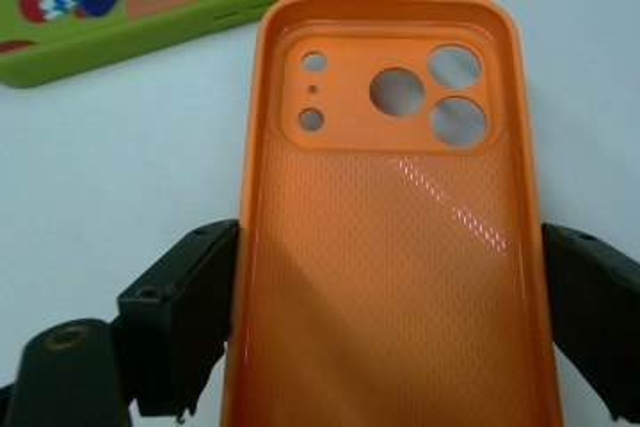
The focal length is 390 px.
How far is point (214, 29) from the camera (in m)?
0.14
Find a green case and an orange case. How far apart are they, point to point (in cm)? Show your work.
Green case: at (43, 40), depth ≈ 13.4 cm
Orange case: at (392, 319), depth ≈ 8.3 cm
Offset across the image ≈ 14.2 cm
Depth offset = 13.4 - 8.3 = 5.1 cm
Total distance = √(offset across the image² + depth offset²) = √(14.2² + 5.1²) = 15.1 cm
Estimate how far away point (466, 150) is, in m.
0.10
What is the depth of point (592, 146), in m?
0.13
